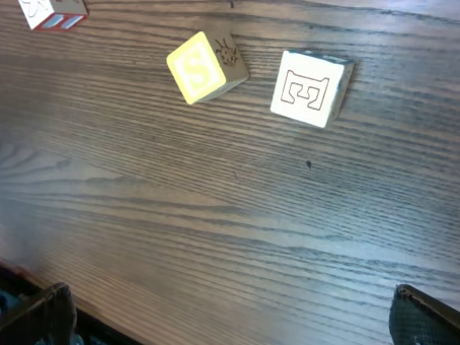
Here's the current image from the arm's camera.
How much further along its pointing direction must the tool tip go to reach the level of the yellow block at 194,64? Use a full sentence.
Answer:
The fingertips would draw even with the yellow block at 194,64 after a forward move of 0.116 m.
Relative to where the hand is now, is the white block at 312,80 left or right? Use a full sentence.
Answer:
The side of the gripper that the white block at 312,80 is on is the right.
how far forward along the gripper's pointing direction is the white block at 312,80 relative to the finger tips
Use a full sentence.
Answer:
In the pointing direction, the distance still to close between the jaws and the white block at 312,80 is 0.086 m.
Does the yellow block at 194,64 appear on the left or right relative to the tool tip? Use a full sentence.
Answer:
In this image, the yellow block at 194,64 sits on the gripper's left.
